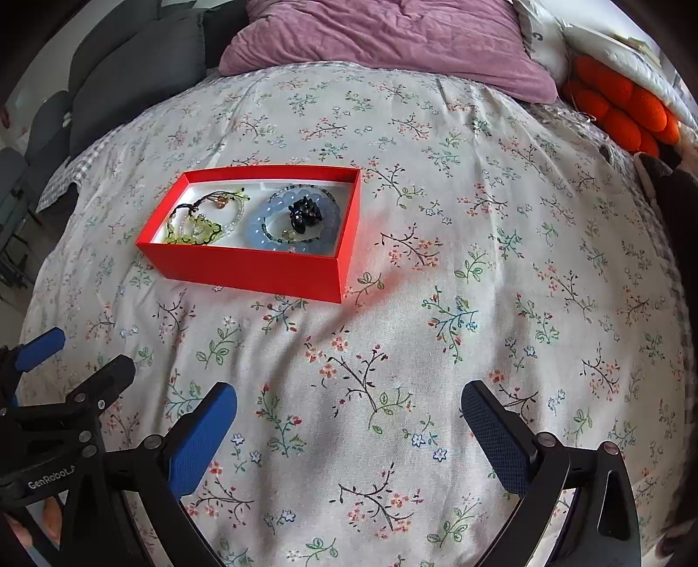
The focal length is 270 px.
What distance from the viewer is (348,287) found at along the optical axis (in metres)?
0.21

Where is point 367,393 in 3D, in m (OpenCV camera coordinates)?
(0.012, 0.057, 0.171)

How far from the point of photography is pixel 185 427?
69 mm

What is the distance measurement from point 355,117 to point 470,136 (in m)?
0.15

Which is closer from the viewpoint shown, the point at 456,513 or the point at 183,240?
the point at 456,513

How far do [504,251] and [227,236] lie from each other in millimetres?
242

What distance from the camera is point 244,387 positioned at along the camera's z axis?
17.7 centimetres

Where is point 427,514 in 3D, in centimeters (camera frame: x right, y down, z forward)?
(4.9, 13.3, 12.9)

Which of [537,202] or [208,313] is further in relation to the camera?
[537,202]

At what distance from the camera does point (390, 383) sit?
175mm

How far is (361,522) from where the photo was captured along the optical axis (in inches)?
5.09

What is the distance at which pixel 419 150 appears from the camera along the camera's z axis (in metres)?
0.27

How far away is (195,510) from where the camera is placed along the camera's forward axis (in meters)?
0.13

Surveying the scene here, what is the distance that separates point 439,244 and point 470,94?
330 mm

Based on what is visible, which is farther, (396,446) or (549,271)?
(549,271)

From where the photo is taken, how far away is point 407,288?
0.648 ft

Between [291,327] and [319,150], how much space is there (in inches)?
8.44

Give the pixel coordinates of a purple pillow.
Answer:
[384, 39]
